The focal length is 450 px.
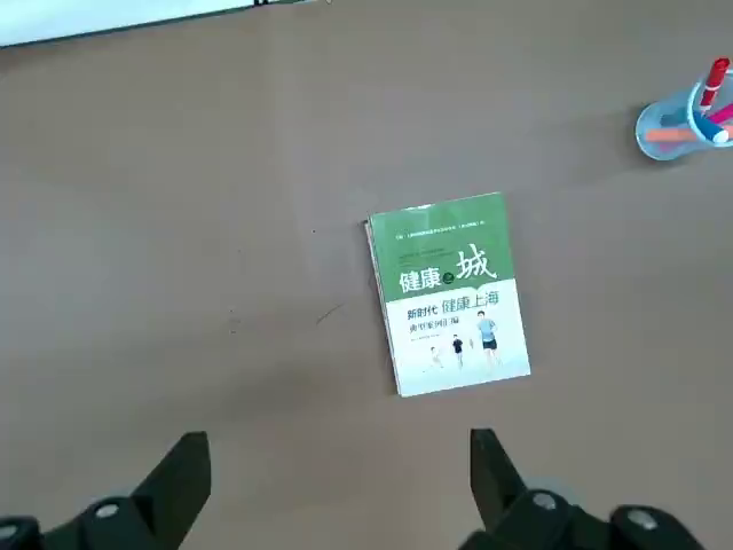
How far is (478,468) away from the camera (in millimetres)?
129

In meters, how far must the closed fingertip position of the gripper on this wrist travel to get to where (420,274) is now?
0.422

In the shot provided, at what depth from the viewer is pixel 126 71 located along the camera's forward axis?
1.893ft

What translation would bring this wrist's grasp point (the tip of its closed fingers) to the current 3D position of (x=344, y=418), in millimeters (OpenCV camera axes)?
(-24, 141, 457)

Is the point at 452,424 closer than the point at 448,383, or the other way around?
the point at 448,383

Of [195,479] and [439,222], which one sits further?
[439,222]

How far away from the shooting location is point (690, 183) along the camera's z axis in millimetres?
625

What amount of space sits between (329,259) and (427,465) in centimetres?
32.0

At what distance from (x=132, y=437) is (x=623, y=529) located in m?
0.653

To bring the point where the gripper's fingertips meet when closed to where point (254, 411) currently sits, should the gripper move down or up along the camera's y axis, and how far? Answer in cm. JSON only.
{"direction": "down", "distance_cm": 13.0}

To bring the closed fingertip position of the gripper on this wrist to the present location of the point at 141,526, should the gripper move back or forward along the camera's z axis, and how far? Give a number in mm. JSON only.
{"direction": "back", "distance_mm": 65}

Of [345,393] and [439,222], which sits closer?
[439,222]

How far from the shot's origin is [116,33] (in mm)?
574

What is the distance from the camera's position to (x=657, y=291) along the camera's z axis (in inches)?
24.76

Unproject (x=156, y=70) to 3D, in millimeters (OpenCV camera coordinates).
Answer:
(-279, -272, 579)

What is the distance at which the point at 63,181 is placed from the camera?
579 millimetres

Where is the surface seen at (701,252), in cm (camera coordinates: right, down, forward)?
(47.8, -3.5, 63.0)

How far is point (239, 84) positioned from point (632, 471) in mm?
775

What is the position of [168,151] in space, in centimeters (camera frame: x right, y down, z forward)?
(-26.4, -16.6, 58.5)

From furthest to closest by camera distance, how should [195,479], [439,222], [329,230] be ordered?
[329,230]
[439,222]
[195,479]

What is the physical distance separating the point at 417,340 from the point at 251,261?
0.245 meters

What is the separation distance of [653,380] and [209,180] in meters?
0.684

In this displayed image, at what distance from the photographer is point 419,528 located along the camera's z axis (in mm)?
625

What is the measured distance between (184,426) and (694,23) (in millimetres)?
896

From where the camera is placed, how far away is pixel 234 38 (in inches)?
22.93

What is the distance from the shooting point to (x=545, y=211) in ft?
2.017

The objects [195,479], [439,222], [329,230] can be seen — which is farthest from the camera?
[329,230]
